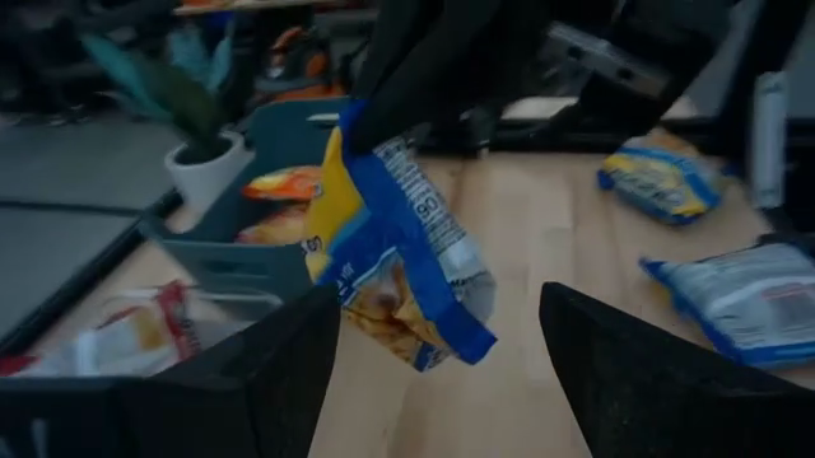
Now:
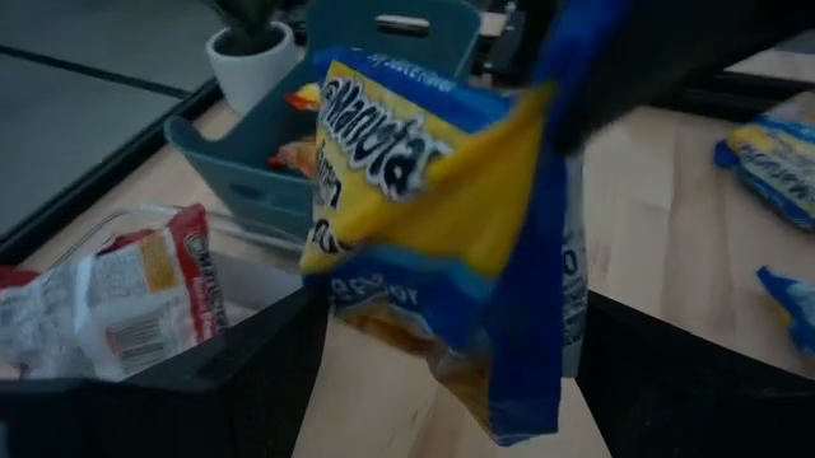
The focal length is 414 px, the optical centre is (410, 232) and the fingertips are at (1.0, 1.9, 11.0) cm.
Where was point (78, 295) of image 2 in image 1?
[85, 360]
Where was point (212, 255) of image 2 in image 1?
[190, 319]
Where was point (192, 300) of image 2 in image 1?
[180, 354]
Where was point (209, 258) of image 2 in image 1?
[188, 322]
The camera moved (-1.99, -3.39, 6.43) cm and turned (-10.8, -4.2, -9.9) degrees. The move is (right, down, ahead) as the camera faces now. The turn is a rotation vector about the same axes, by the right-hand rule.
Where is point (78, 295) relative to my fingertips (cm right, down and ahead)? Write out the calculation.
In image 1: (85, 360)
Lens distortion: small
Corrected for the turn = (85, 360) rotated by (10.8, 4.2, 9.9) degrees = (130, 224)
Disparity in y = 224 - 295 = -71 px
Pixels from centre = 224 - 232 = -8 px
Depth = (focal length * move down - pixels from centre * move ahead) / disparity = (414 * (-3.39) - (-8) * 6.43) / (-71) = (-1403.46 - (-51.44)) / (-71) = -1352.02 / (-71) = 19.0 cm
Right of the camera: about -15.5 cm
Down from the camera: about 2.9 cm
Offset = (right, down, depth) - fingertips = (-15.5, 2.9, 19.0) - (1.0, 1.9, 11.0) = (-16.5, 1.0, 8.0) cm
Between the fingers? no
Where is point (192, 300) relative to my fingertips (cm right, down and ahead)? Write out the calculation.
In image 1: (180, 354)
Lens distortion: small
Corrected for the turn = (180, 354) rotated by (10.8, 4.2, 9.9) degrees = (214, 234)
Disparity in y = 234 - 300 = -66 px
Pixels from centre = 234 - 232 = 2 px
Depth = (focal length * move down - pixels from centre * move ahead) / disparity = (414 * (-3.39) - 2 * 6.43) / (-66) = (-1403.46 - 12.86) / (-66) = -1416.32 / (-66) = 21.5 cm
Right of the camera = (x - centre x) * depth / focal length = (192 - 410) * 21.5 / 414 = -11.3 cm
Down from the camera = (y - centre y) * depth / focal length = (300 - 232) * 21.5 / 414 = 3.5 cm
Offset = (right, down, depth) - fingertips = (-11.3, 3.5, 21.5) - (1.0, 1.9, 11.0) = (-12.3, 1.6, 10.5) cm
Between the fingers? no
